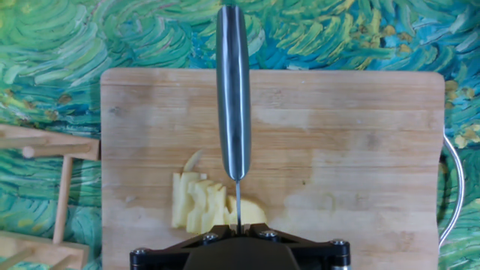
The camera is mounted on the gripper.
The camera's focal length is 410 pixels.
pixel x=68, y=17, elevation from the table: 0 inches.
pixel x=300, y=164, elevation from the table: 1 inch.
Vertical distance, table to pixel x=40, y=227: 0 inches.
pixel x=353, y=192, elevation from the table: 1 inch.
